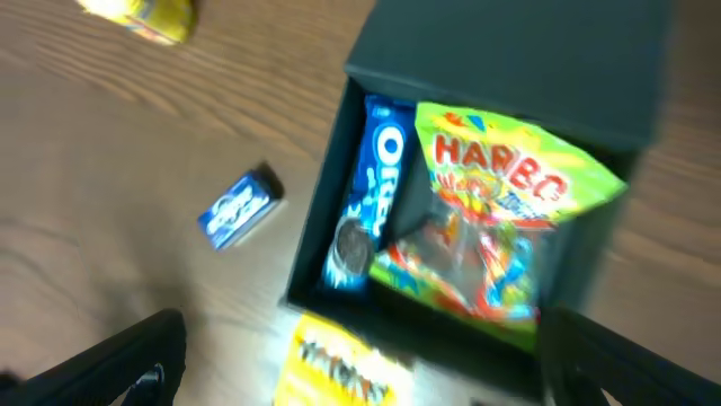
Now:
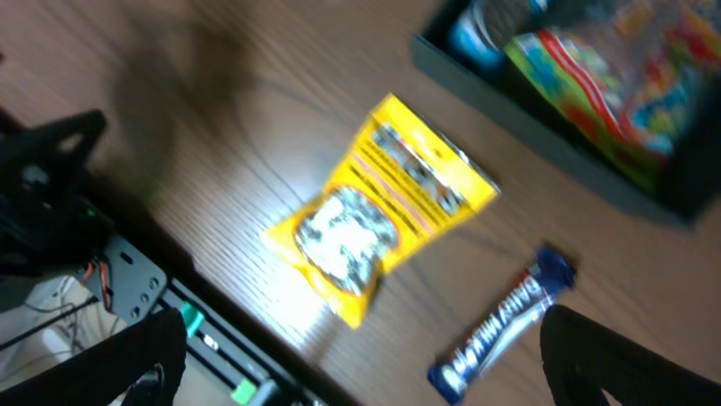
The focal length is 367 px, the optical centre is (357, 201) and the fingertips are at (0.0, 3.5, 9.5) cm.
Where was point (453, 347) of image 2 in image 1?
out of view
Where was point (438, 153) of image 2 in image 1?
[354, 352]
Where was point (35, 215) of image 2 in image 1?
out of view
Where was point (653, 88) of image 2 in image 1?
[496, 268]
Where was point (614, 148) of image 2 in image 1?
[489, 324]
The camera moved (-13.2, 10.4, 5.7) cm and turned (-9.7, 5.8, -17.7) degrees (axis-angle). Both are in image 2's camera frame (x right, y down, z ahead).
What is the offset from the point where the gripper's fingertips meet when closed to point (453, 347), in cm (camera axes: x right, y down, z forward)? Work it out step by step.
In image 1: out of view, so can't triangulate
Depth: about 31.9 cm
Right of the camera = (x - centre x) * depth / focal length = (453 - 357) * 31.9 / 367 = 8.3 cm
Down from the camera = (y - centre y) * depth / focal length = (347 - 201) * 31.9 / 367 = 12.7 cm
From the fingertips = (right, down, depth) - fingertips = (8.3, 12.7, 31.9) - (0.0, 3.5, 9.5) = (8.3, 9.2, 22.4) cm
Between the fingers? no
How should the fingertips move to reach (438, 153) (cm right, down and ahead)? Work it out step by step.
In image 1: (354, 352)
Lens distortion: small
Without the rotation = (354, 352) rotated by (9.7, -5.8, 17.7) degrees = (283, 272)
Parallax in x = 283 - 438 = -155 px
Pixels from centre = 283 - 357 = -74 px
Depth = (focal length * move right - pixels from centre * move ahead) / parallax = (367 * (-13.2) - (-74) * 5.7) / (-155) = (-4844.4 - (-421.8)) / (-155) = -4422.6 / (-155) = 28.5 cm
Right of the camera = (x - centre x) * depth / focal length = (438 - 357) * 28.5 / 367 = 6.3 cm
Down from the camera = (y - centre y) * depth / focal length = (153 - 201) * 28.5 / 367 = -3.7 cm
From the fingertips = (right, down, depth) - fingertips = (6.3, -3.7, 28.5) - (0.0, 3.5, 9.5) = (6.3, -7.2, 19.0) cm
Between the fingers? no
